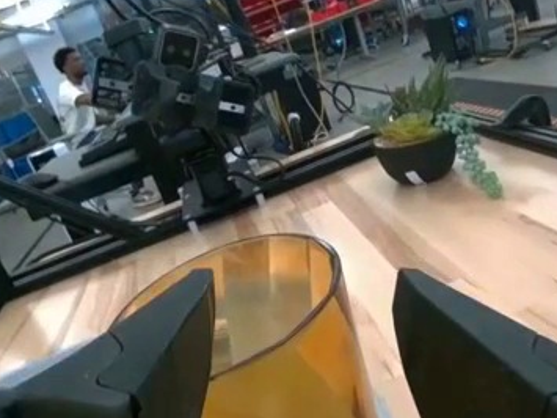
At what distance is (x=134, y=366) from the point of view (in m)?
0.064

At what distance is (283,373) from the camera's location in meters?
0.136

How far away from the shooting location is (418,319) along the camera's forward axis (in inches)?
3.64

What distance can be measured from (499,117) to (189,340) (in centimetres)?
70.2

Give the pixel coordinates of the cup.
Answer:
[251,344]

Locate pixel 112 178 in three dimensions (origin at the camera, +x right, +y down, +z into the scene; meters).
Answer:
(-0.404, -0.074, 1.212)

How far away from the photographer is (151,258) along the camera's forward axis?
0.706 m

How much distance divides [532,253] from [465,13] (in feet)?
16.241

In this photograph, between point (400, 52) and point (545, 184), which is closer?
point (545, 184)

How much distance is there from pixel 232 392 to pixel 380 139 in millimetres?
536

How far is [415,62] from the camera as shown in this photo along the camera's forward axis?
15.917ft

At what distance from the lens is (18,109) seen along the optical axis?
14.443 feet

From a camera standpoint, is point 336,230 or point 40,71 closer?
point 336,230

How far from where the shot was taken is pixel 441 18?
4.811 metres

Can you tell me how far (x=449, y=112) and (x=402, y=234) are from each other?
0.604 feet

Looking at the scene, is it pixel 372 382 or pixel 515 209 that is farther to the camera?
pixel 515 209

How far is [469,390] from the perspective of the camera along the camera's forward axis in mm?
76

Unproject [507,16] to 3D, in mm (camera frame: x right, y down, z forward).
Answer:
(2089, -1759, 4704)
